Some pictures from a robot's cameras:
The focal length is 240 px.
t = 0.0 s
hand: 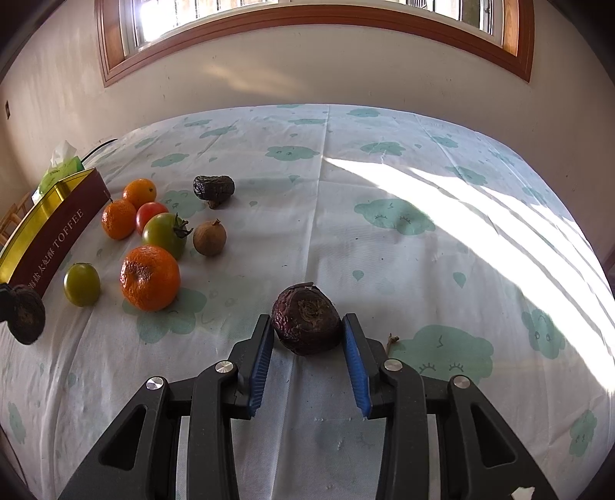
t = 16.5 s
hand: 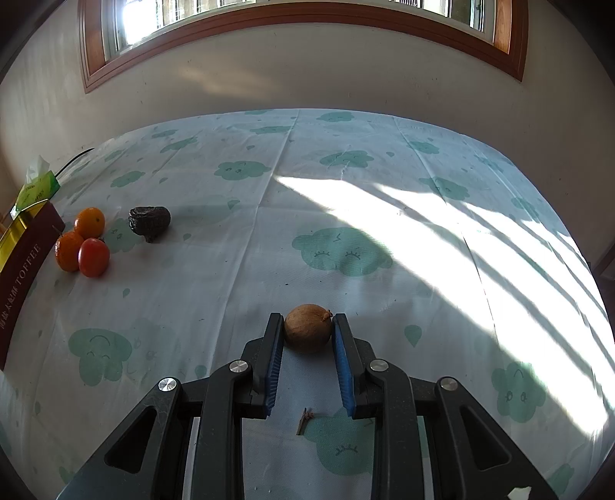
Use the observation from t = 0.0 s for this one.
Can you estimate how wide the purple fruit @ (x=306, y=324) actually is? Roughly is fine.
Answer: 31 mm.
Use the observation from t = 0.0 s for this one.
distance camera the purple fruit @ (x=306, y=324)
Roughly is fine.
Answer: 106 mm.
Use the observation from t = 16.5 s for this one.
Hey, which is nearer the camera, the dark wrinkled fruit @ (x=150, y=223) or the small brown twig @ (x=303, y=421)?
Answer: The small brown twig.
